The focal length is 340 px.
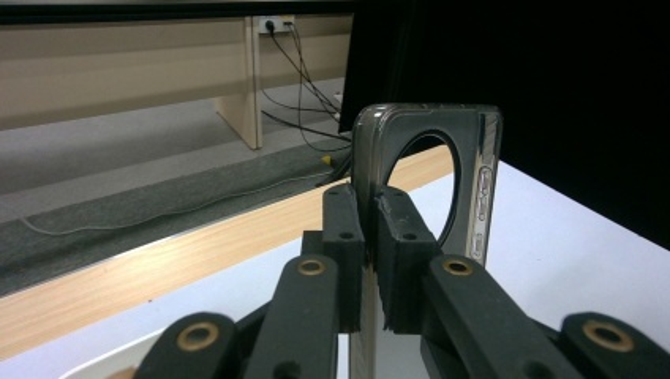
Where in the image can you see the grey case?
(427, 158)

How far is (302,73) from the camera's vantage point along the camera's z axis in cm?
167.2

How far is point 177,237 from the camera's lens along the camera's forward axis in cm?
44.9

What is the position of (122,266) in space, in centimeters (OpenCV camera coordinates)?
(-25.3, 9.1, 40.6)

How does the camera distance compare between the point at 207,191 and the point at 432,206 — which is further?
the point at 207,191

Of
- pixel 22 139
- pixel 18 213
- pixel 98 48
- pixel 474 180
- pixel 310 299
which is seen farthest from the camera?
pixel 22 139

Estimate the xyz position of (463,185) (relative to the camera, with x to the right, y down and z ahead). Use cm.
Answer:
(5.0, -0.2, 13.2)

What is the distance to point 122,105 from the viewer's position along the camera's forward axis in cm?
138.8

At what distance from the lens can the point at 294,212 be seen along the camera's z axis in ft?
1.661

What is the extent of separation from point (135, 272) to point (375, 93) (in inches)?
51.79

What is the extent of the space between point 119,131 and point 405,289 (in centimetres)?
222.2

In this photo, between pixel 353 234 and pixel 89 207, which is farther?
pixel 89 207

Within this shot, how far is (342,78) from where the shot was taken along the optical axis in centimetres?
185.9

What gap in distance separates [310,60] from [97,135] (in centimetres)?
124.4

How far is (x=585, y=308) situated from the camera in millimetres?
385

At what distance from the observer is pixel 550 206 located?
53.2 centimetres

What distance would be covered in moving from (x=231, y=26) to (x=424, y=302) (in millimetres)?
1593

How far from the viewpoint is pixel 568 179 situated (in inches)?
40.42
